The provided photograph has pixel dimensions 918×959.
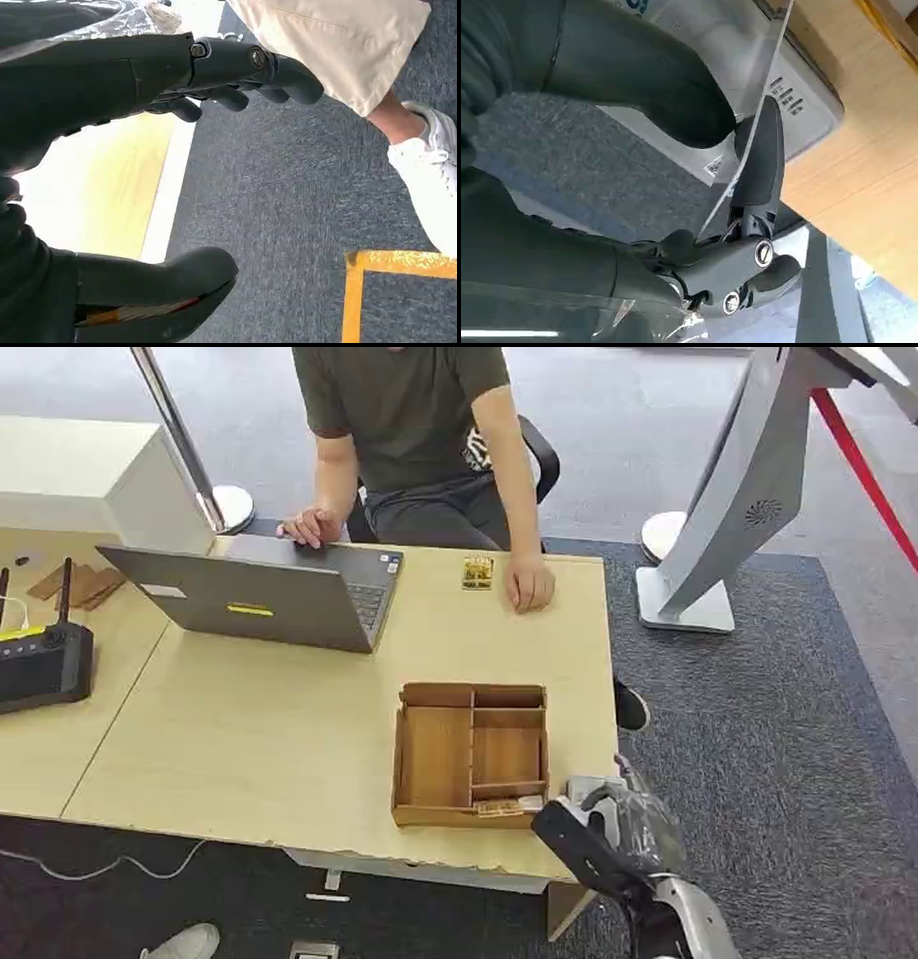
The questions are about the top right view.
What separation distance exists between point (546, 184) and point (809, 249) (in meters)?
1.018

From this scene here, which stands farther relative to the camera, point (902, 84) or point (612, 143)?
point (612, 143)

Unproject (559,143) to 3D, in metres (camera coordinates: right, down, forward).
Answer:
(-0.406, -0.090, 1.245)

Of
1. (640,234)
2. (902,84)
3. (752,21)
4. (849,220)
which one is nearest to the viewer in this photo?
(752,21)

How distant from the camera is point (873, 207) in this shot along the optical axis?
27.5 cm

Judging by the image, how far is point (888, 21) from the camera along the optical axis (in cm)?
10.3

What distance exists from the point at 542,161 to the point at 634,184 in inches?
12.05

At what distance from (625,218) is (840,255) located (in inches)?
34.39

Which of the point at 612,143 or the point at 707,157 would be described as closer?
the point at 707,157

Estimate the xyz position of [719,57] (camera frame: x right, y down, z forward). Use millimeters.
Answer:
(13, -50, 163)

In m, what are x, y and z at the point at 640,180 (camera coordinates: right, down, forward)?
(-0.168, 0.032, 1.354)

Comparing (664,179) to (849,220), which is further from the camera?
(664,179)

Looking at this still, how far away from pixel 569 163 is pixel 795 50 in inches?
48.06

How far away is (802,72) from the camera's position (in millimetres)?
167

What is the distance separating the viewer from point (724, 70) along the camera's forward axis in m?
0.167

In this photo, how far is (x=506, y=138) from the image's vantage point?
4.055ft

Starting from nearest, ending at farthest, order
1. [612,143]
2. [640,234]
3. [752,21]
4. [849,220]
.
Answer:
[752,21] → [849,220] → [612,143] → [640,234]

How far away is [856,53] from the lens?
0.189m

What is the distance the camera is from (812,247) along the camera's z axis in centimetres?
145.8

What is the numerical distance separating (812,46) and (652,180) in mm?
1185

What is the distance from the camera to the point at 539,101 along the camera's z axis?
1138 millimetres

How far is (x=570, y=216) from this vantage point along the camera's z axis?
1.489 metres

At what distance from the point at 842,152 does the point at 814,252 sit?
1.298m
